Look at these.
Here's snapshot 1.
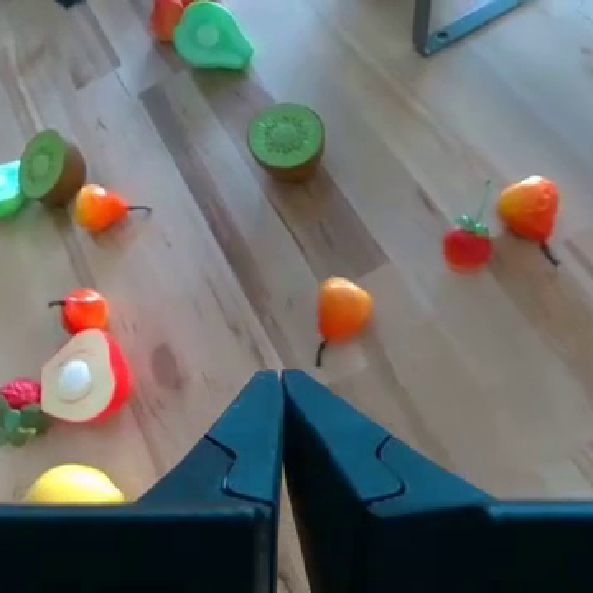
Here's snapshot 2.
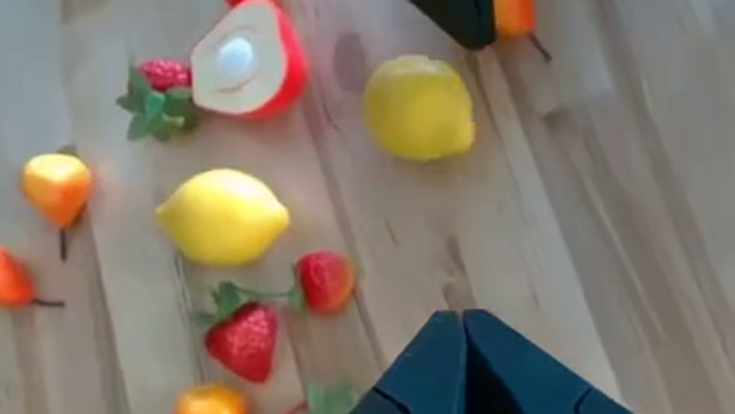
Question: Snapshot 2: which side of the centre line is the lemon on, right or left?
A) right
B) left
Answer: B) left

